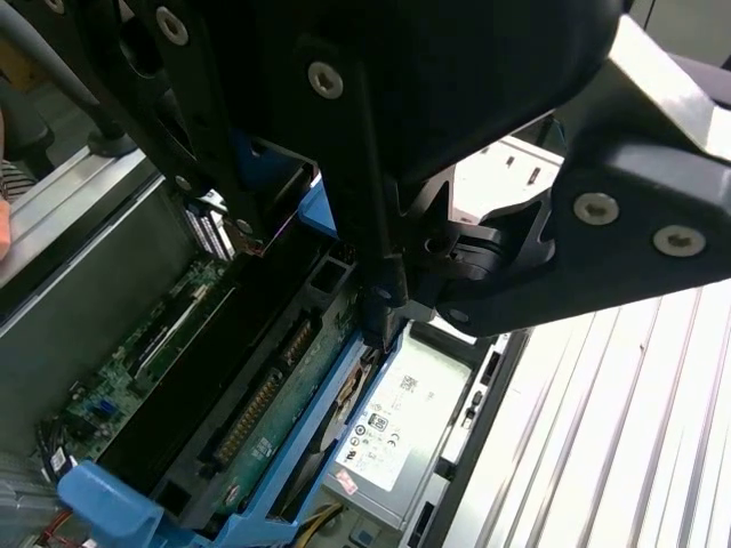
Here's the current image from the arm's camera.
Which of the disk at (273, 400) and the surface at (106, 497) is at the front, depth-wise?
the surface at (106, 497)

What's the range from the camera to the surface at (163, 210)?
428 millimeters

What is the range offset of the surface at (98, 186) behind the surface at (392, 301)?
496 millimeters

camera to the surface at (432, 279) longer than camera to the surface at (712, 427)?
no

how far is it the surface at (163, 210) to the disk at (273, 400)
371 millimeters

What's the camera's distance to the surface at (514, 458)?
449 millimeters

